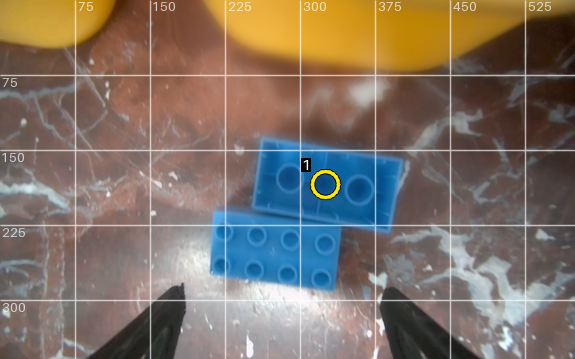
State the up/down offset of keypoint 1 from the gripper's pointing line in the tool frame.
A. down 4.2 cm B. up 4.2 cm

B. up 4.2 cm

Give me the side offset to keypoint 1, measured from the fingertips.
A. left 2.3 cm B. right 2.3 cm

B. right 2.3 cm

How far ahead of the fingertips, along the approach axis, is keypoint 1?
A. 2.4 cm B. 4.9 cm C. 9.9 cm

A. 2.4 cm

